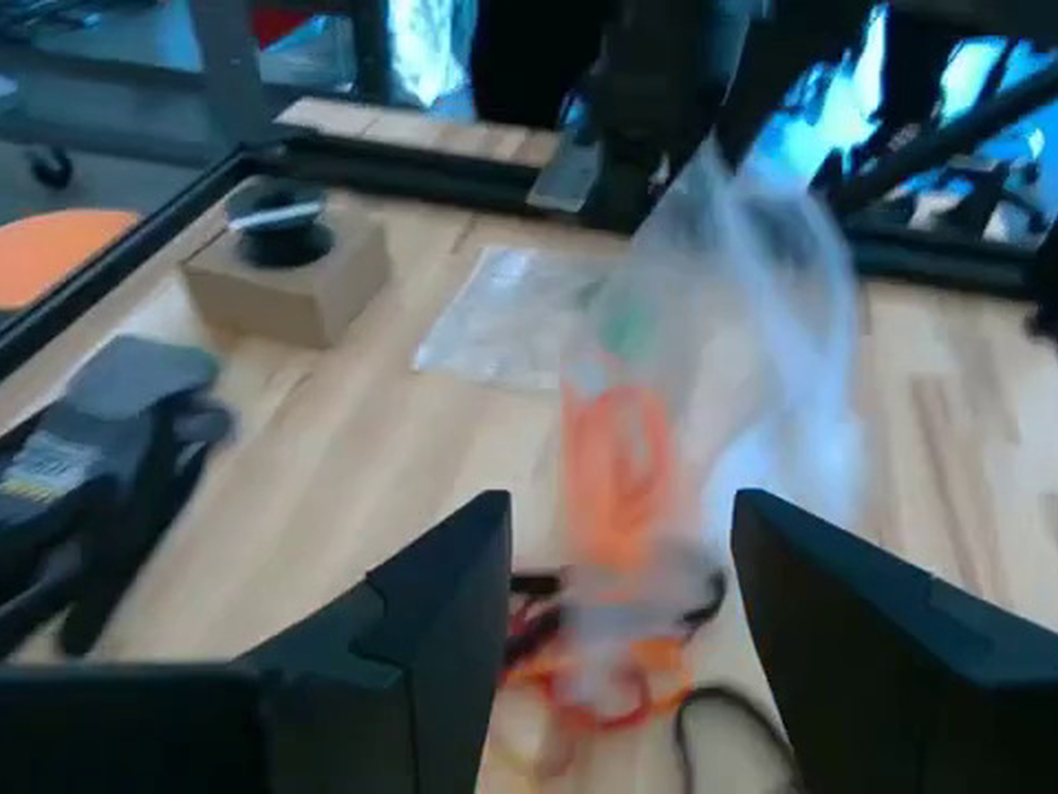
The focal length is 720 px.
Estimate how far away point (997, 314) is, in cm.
58.6
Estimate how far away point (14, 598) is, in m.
0.345
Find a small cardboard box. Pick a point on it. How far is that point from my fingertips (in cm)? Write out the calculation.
Where the fingertips would meet: pixel (631, 528), depth ≈ 11.0 cm
Small cardboard box: pixel (298, 305), depth ≈ 48.4 cm
Ahead = object depth − fingertip depth = 48.4 − 11.0 = 37.4 cm
Right of the fingertips ≈ -19.1 cm
Down from the fingertips ≈ -8.5 cm
Total distance = √(ahead² + right² + down²) = √(37.4² + (-19.1)² + (-8.5)²) = 42.8 cm
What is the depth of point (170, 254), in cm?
58.7
